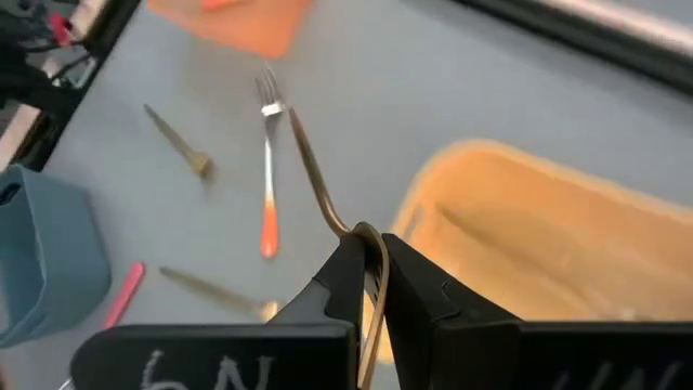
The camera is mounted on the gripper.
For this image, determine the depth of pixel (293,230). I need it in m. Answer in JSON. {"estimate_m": 0.341}
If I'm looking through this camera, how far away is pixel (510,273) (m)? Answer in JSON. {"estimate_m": 0.252}
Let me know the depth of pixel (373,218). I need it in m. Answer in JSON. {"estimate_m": 0.309}
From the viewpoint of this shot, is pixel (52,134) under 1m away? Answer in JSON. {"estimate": true}
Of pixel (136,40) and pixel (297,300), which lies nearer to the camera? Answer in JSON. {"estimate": "pixel (297,300)"}
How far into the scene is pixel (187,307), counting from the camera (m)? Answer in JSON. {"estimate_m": 0.381}
